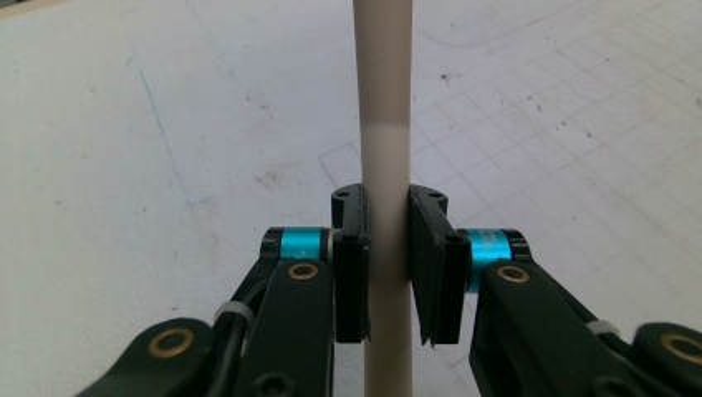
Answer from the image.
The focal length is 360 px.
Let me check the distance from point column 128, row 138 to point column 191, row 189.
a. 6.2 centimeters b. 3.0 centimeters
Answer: a.
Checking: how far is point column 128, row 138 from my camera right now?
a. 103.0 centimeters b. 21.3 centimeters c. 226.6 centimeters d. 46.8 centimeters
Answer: b.
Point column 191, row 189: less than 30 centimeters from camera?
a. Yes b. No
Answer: a.
